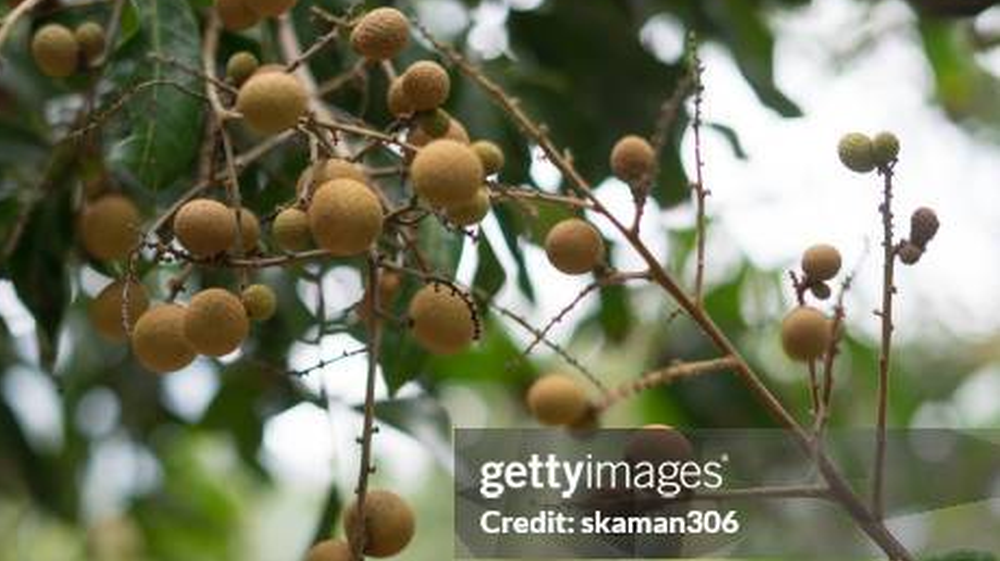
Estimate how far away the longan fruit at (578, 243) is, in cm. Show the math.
Edges: (543, 247), (606, 247)
Real size ≈ 2.3 cm
Apparent size = 606 - 543 = 63 px
Focal length ≈ 1450 px
Depth = focal length * real size / apparent size = 1450 * 2.3 / 63 = 52.9 cm
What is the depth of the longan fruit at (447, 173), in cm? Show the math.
Edges: (409, 173), (484, 173)
Real size ≈ 2.4 cm
Apparent size = 484 - 409 = 75 px
Depth = focal length * real size / apparent size = 1450 * 2.4 / 75 = 46.4 cm
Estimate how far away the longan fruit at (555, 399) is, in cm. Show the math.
Edges: (526, 400), (593, 400)
Real size ≈ 2.4 cm
Apparent size = 593 - 526 = 67 px
Depth = focal length * real size / apparent size = 1450 * 2.4 / 67 = 51.9 cm
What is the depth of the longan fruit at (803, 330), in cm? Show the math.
Edges: (806, 305), (806, 362)
Real size ≈ 2.1 cm
Apparent size = 362 - 305 = 57 px
Depth = focal length * real size / apparent size = 1450 * 2.1 / 57 = 53.4 cm
